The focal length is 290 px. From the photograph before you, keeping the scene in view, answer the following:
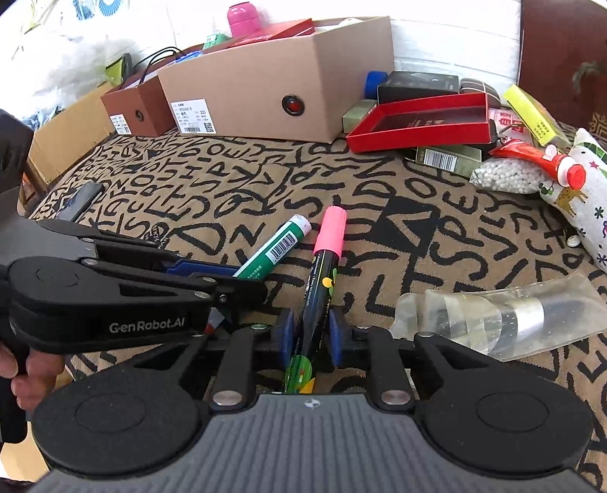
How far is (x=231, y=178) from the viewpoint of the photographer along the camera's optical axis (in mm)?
285

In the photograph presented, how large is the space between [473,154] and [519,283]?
0.125m

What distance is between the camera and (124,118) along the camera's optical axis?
1.470ft

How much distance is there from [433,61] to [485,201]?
0.353 meters

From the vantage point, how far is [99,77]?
1.958 feet

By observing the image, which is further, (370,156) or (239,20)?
(239,20)

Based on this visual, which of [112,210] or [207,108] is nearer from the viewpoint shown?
[112,210]

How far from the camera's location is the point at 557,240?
0.547 feet

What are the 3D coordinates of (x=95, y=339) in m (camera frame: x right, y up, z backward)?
(-0.069, -0.031, -0.073)

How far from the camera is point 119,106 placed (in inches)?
16.69

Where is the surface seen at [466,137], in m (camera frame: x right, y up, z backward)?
(0.134, 0.090, -0.196)

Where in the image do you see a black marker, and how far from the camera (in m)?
(318, 301), 0.140 m

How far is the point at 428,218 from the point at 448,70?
382 mm

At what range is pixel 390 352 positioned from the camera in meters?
0.077

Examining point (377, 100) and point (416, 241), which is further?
point (377, 100)

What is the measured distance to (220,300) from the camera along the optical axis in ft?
0.483

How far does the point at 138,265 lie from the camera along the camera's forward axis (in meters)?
0.151

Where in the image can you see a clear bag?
(504, 316)

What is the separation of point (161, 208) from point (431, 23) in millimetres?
504
